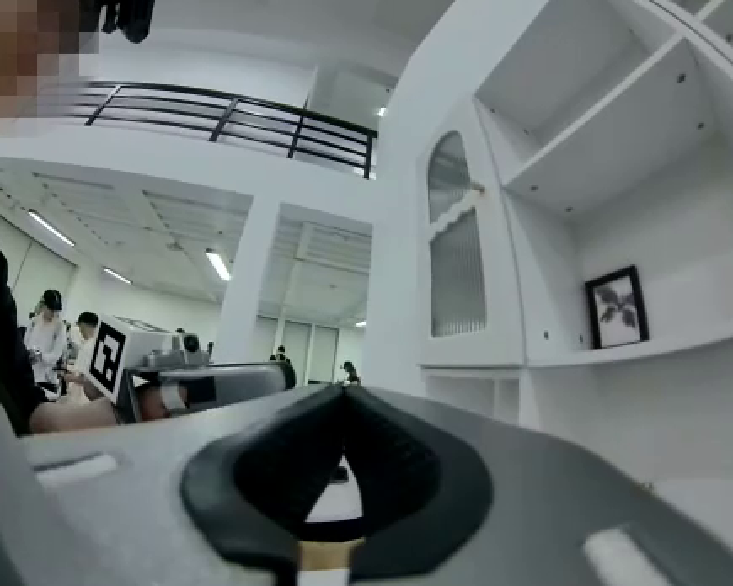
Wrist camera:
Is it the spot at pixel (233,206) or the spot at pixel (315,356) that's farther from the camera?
spot at pixel (315,356)
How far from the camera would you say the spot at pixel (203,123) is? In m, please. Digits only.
1.92
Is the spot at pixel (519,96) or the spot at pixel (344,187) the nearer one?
spot at pixel (519,96)
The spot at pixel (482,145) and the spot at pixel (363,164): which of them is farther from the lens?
spot at pixel (363,164)
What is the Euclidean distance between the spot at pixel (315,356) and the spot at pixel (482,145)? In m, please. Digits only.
6.27
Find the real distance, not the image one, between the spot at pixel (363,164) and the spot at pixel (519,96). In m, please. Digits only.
2.22
